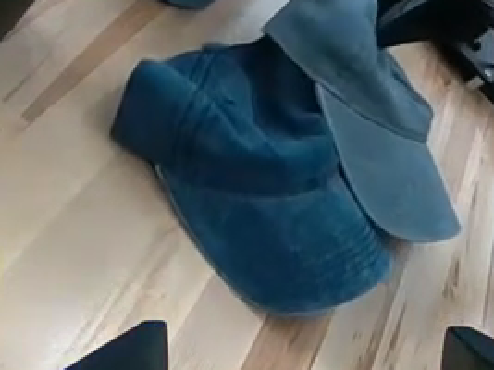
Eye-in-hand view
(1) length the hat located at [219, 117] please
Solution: 19.2 cm.
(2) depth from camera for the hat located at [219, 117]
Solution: 34.7 cm.
